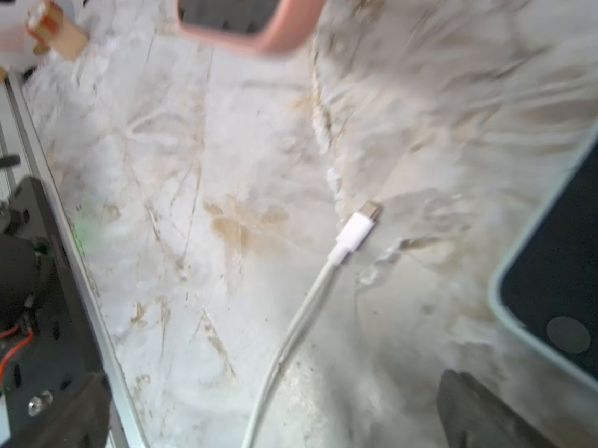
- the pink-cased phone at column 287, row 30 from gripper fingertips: 0.09 m.
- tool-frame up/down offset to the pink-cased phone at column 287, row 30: Up by 0.08 m.
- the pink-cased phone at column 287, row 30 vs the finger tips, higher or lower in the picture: Higher.
